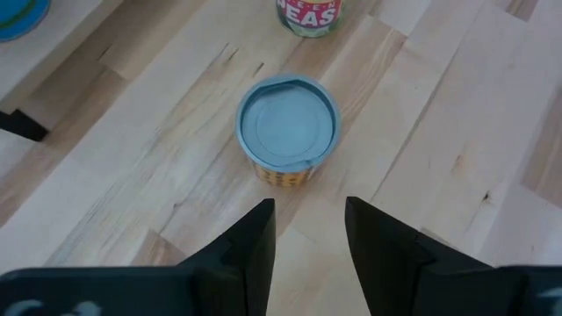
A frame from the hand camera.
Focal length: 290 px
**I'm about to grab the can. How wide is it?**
The real width of the can is roughly 64 millimeters.

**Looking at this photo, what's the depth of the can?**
From the lens, the can is about 182 millimeters away.

